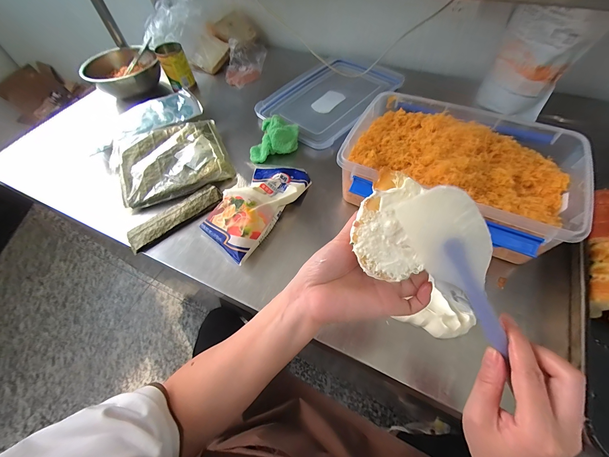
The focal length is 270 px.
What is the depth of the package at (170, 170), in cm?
58.9
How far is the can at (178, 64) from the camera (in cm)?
76.9
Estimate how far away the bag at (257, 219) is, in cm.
50.2
